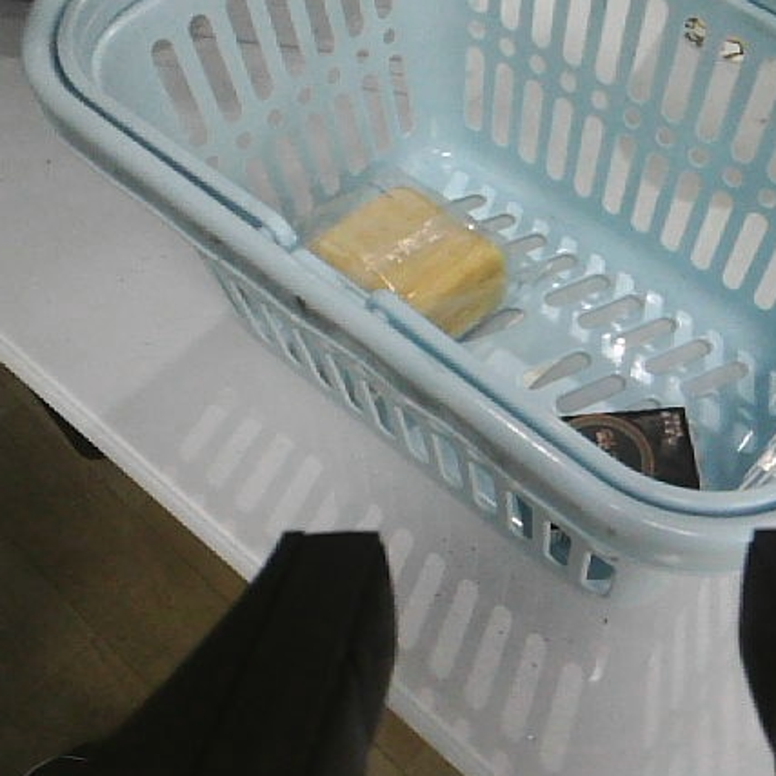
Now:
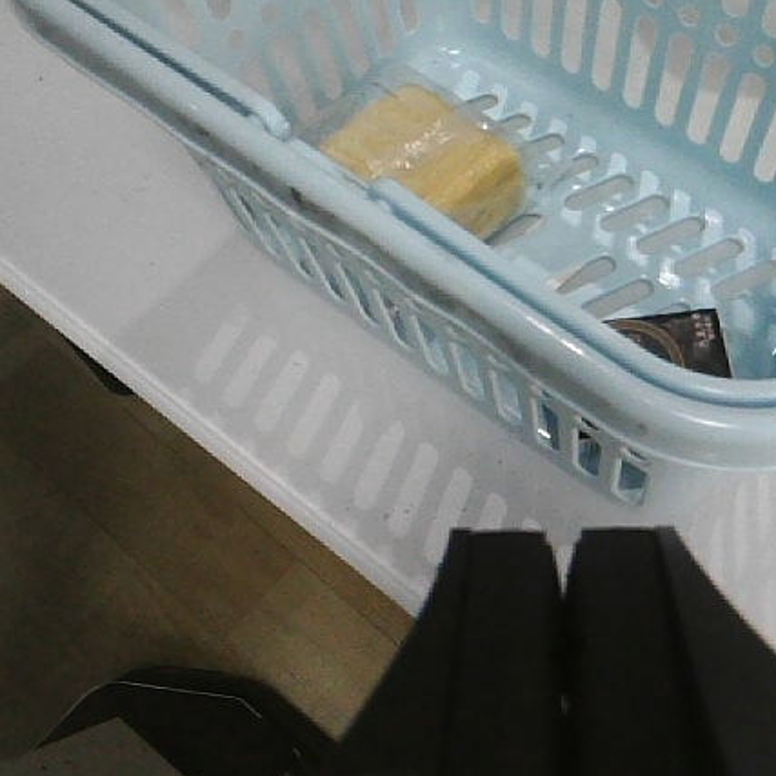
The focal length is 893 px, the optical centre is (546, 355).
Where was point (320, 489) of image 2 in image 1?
hidden
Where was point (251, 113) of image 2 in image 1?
[262, 225]
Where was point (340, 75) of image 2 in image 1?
[338, 173]
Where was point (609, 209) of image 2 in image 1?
[587, 307]
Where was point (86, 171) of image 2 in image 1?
[87, 252]
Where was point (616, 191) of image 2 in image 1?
[594, 290]
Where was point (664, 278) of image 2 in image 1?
[636, 375]
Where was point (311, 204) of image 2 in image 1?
[314, 312]
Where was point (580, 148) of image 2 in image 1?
[561, 248]
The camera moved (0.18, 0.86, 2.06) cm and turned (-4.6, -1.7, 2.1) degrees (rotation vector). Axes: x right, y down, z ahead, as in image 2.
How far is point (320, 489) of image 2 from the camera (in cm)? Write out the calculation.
In image 1: hidden, so can't triangulate
Depth by eye ≈ 38.7 cm
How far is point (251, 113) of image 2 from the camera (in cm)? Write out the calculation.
In image 1: (262, 225)
Lens distortion: small
Corrected for the turn = (262, 225) rotated by (4.6, 1.7, -2.1) degrees = (281, 162)
Disparity in y = 162 − 113 = 49 px
Pixels from centre = 162 − 355 = -193 px
Depth = (focal length × move down − pixels from centre × move ahead) / disparity = (893 × 0.86 − (-193) × 2.06) / 49 = (767.98 − (-397.58)) / 49 = 1165.56 / 49 = 23.8 cm
